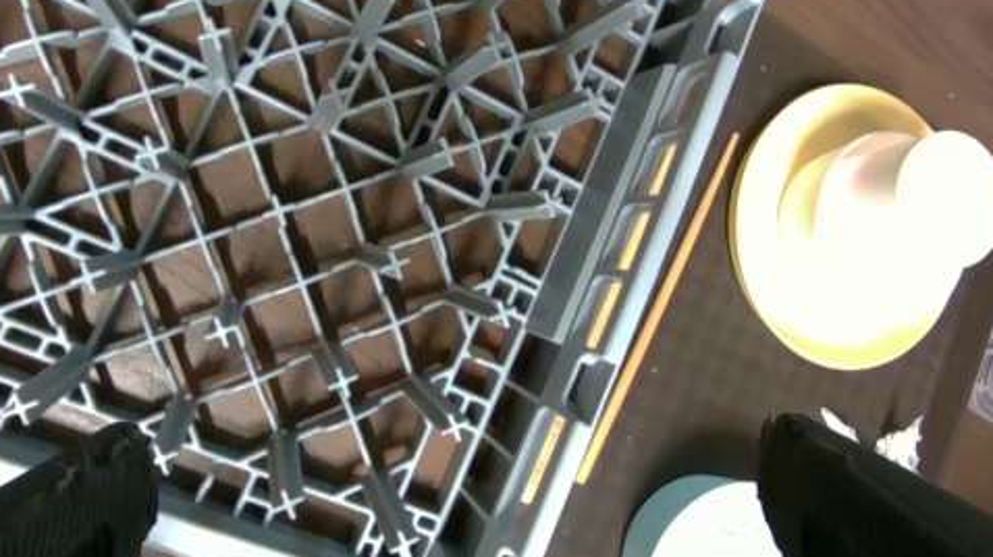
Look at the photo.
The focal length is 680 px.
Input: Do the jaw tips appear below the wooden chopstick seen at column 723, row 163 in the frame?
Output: Yes.
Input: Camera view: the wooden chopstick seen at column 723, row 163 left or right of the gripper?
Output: Going by the photo, right.
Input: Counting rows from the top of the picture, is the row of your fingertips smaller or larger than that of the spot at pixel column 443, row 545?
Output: The row number is smaller for the fingertips.
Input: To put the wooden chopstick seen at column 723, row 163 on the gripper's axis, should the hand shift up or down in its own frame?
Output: Move the gripper down.
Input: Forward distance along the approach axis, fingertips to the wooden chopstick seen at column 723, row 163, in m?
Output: Around 0.331 m forward.
